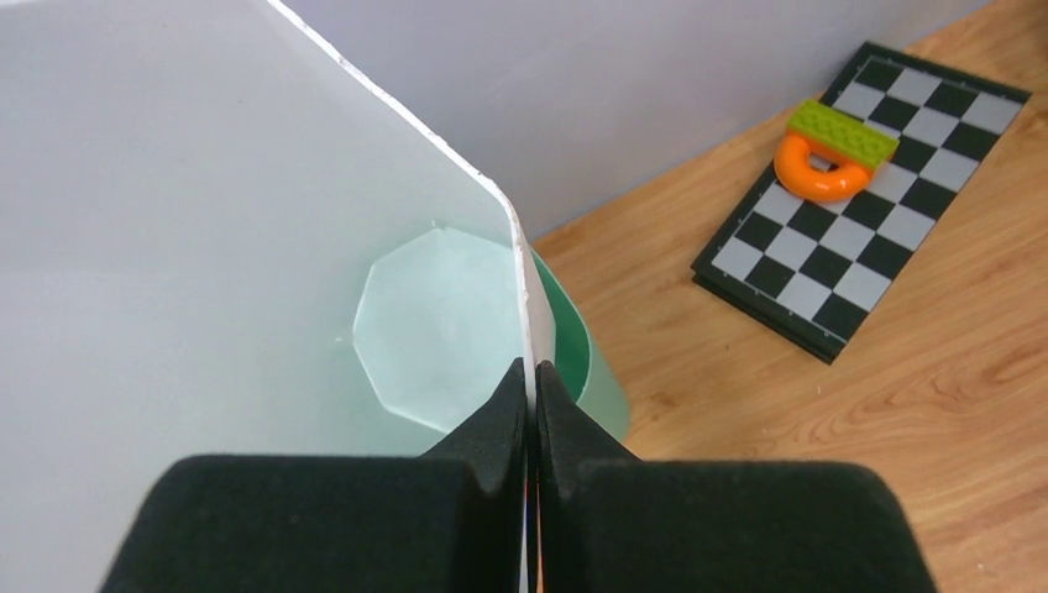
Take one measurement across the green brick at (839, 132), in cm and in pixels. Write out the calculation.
True size ≈ 9.3 cm
Opposite edges: (796, 112), (887, 156)
Size in the image = √((887 - 796)² + (156 - 112)²) = 101 px
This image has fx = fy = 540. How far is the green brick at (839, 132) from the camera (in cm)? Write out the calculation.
Distance = focal length · true size / size in the image = 540 · 9.3 / 101 = 49.7 cm
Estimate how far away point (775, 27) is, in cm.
50.1
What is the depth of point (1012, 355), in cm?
46.2
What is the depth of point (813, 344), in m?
0.491
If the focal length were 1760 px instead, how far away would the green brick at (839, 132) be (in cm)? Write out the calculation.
Distance = focal length · true size / size in the image = 1760 · 9.3 / 101 = 162.1 cm
